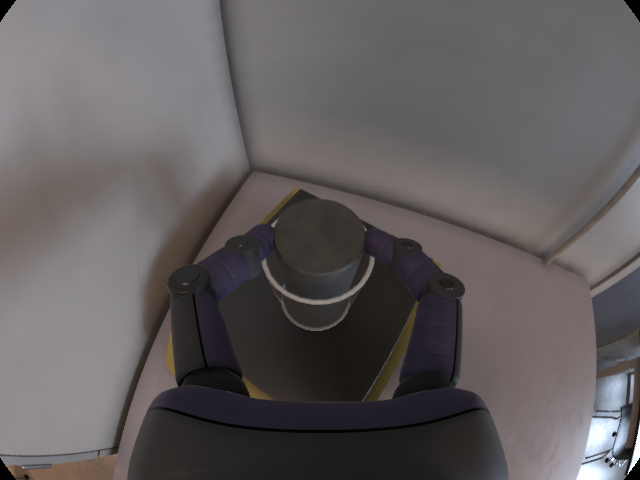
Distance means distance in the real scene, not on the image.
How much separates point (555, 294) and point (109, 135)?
74.5 cm

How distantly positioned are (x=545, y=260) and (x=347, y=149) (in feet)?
1.58

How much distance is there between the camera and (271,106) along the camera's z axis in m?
0.32

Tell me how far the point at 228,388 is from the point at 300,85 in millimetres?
343

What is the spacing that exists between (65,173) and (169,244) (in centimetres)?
18.5

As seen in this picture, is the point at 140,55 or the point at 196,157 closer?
the point at 140,55

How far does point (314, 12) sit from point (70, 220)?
0.34 meters

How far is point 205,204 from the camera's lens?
342 mm

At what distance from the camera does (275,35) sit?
0.22 meters

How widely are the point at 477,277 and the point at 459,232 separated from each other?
0.296 feet

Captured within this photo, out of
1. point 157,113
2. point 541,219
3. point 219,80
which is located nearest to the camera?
point 157,113

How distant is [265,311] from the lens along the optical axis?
214 millimetres

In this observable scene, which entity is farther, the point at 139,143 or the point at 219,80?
the point at 219,80

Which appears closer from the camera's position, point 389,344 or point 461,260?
point 389,344

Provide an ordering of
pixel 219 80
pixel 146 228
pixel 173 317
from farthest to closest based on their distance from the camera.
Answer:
pixel 219 80, pixel 146 228, pixel 173 317

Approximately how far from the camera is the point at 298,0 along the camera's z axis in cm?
17.1

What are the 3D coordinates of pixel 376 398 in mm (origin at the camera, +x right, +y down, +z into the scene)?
(54, 152, 184)

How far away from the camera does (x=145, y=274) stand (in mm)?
244

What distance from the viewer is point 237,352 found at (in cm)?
19.1

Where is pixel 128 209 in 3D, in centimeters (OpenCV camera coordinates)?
(-21.2, -3.4, 19.6)

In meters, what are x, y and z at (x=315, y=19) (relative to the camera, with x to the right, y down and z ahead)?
(-0.005, -0.263, 0.190)

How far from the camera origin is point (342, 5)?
168 mm

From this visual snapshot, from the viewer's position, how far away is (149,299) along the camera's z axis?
0.26 metres
